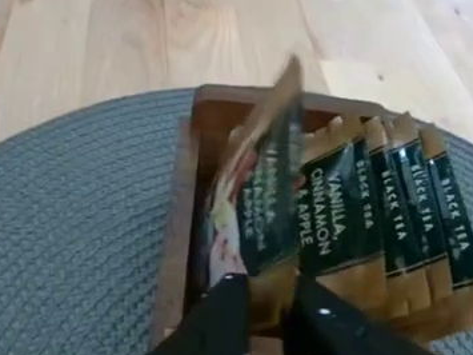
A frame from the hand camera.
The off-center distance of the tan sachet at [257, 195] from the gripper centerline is 2 millimeters left.
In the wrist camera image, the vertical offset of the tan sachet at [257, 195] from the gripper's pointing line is 23 millimeters up.
